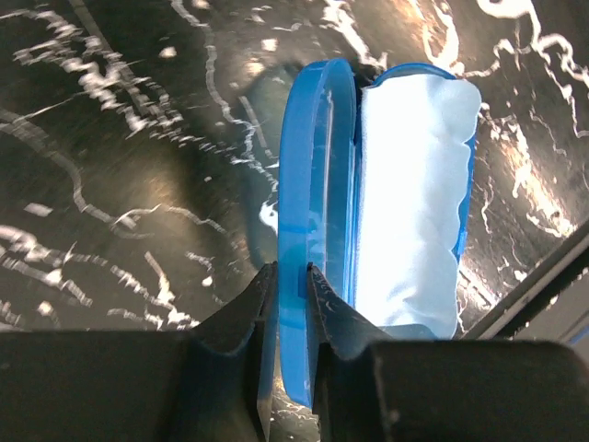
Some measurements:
Depth of the spot at (501, 96) from the viewer?
[1] 12.6 cm
[2] 7.2 cm
[3] 21.8 cm
[4] 4.2 cm
-> 3
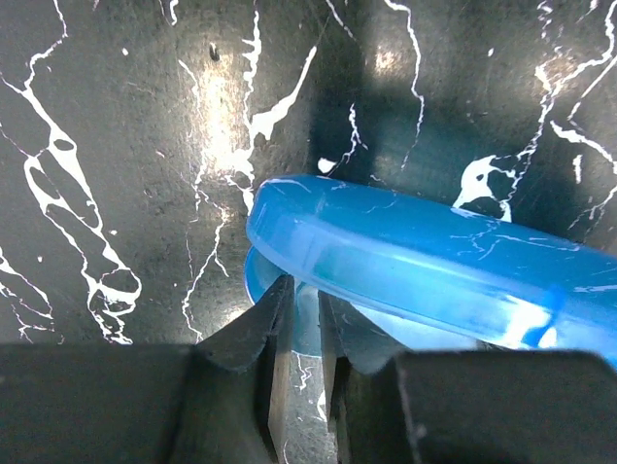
Depth of the spot at (53, 46) from the viewer?
[1] 12.4 cm
[2] 6.4 cm
[3] 3.3 cm
-> 1
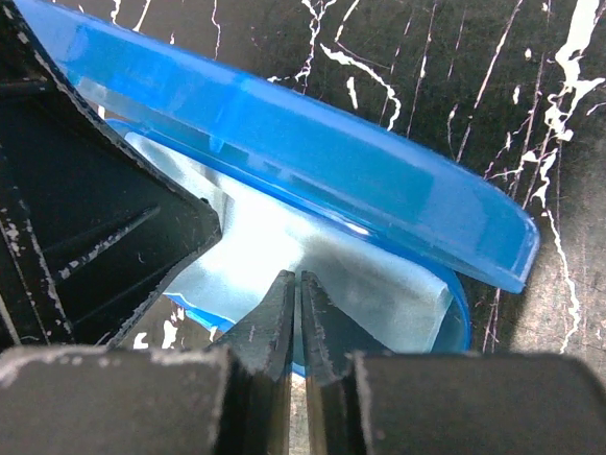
Depth of the spot at (274, 140) from the viewer?
[1] 9.1 cm
[2] 14.2 cm
-> 1
